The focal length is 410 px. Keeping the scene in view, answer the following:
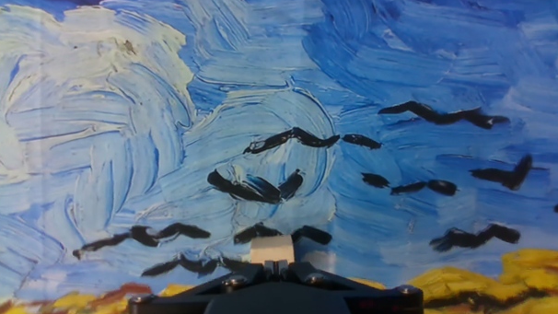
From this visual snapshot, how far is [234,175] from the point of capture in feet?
1.02

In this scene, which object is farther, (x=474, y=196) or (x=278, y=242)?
(x=474, y=196)

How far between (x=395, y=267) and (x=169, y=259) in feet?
0.56

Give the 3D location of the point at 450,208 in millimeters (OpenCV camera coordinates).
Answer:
(131, 39, 316)

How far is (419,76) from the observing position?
31.0 centimetres

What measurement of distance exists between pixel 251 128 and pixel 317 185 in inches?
2.57

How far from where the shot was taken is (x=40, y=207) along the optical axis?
1.011 ft

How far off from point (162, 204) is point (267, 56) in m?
0.14

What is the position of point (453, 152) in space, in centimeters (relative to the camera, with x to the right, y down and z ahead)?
(13.2, -0.3, 31.4)

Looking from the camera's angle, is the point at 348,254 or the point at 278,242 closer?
the point at 278,242

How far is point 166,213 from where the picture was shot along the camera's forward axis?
1.021 ft

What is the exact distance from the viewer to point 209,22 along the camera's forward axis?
0.30 m

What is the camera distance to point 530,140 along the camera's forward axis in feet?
1.03

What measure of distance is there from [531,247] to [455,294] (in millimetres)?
69

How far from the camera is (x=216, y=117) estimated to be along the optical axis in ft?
1.01

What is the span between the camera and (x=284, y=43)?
12.06 inches

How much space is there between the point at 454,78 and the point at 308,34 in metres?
0.12

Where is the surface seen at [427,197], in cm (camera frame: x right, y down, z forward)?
(11.3, 3.1, 31.5)

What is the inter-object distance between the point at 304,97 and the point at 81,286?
21.7cm

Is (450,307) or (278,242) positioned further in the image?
(450,307)

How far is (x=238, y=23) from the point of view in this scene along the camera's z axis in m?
0.30
